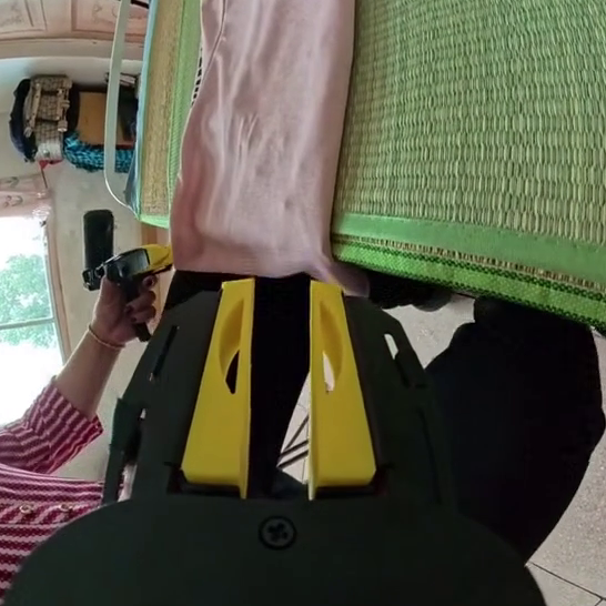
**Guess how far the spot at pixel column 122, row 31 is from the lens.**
I'd say 63.0 centimetres.

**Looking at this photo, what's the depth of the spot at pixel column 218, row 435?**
Looks like 6.6 centimetres.

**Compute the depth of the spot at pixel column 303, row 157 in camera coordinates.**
Approximately 22.6 centimetres.

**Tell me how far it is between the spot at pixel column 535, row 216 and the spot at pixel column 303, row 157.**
It's about 17.0 centimetres.

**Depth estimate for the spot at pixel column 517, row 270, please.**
Estimated at 12.4 centimetres.

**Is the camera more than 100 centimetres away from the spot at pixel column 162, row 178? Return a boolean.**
False

